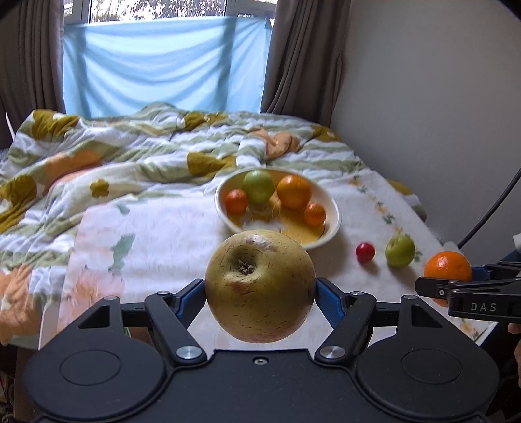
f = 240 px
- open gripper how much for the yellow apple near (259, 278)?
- 59 mm wide.
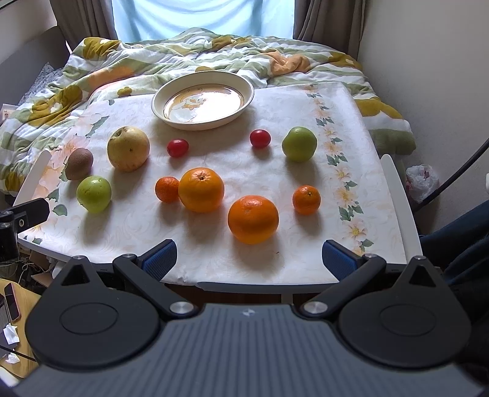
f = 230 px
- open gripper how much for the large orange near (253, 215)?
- 56 mm wide.
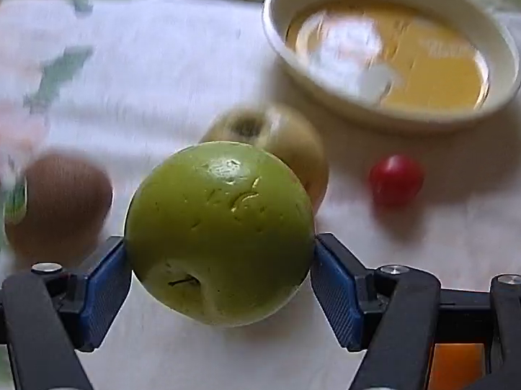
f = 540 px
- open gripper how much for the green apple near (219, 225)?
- 47 mm wide.
